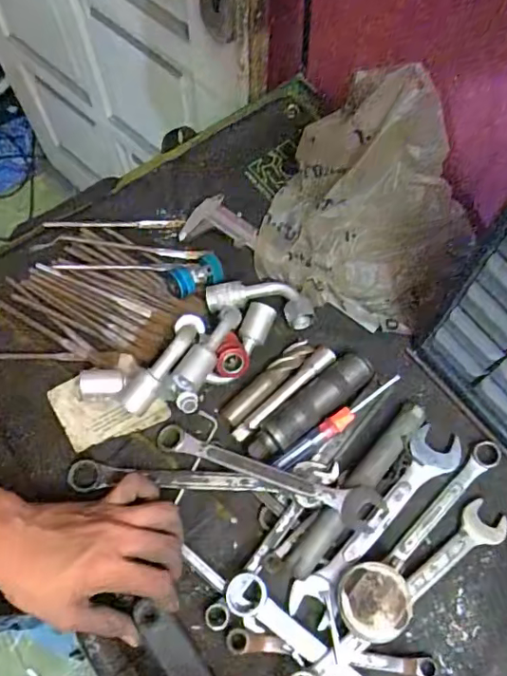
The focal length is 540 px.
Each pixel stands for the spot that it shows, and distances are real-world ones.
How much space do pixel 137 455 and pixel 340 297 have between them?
23.9 centimetres

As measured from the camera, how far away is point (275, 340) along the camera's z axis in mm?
534

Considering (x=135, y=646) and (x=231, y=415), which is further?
(x=231, y=415)

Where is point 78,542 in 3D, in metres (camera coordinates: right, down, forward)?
(-0.125, 0.146, 0.386)

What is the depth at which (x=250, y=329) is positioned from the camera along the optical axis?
1.659 ft

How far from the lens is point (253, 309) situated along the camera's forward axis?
512 mm

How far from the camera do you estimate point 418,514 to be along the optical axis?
461 mm

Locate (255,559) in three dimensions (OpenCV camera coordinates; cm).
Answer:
(0.2, 18.0, 43.8)

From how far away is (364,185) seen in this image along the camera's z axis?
51.8cm

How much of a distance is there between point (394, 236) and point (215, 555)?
13.24 inches

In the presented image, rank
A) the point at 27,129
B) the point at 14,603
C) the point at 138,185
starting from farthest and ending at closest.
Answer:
the point at 27,129 → the point at 138,185 → the point at 14,603

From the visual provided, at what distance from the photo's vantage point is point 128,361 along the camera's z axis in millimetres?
510

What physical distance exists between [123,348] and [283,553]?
23.3cm

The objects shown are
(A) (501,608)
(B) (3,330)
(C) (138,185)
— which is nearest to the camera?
(A) (501,608)

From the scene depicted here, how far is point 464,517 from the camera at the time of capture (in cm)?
45.5

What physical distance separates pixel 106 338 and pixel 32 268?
106 mm

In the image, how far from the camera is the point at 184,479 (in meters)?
0.46

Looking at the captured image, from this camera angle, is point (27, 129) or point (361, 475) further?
point (27, 129)

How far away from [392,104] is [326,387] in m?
0.25

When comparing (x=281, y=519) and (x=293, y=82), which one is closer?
(x=281, y=519)

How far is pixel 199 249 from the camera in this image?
22.15 inches

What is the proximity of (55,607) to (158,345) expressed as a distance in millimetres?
229

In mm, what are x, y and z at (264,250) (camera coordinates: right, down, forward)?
(11, -90, 555)
